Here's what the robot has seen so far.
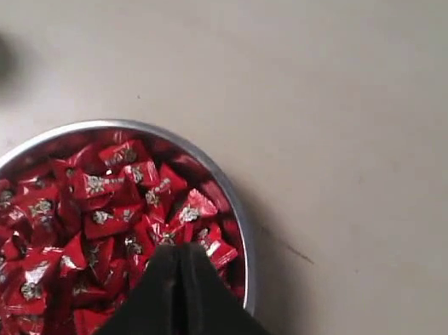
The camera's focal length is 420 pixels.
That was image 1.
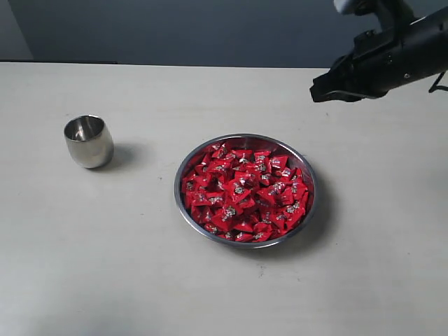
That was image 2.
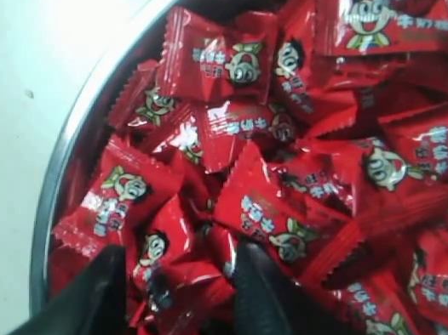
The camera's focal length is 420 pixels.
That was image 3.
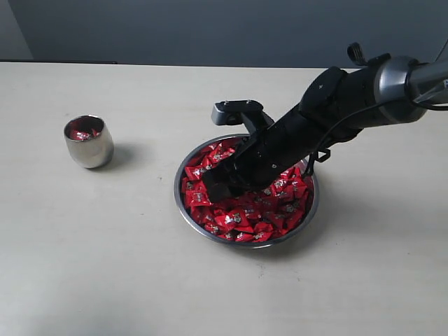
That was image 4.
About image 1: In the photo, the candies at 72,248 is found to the left of the gripper.
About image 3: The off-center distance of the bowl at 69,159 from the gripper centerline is 1.6 in to the left.
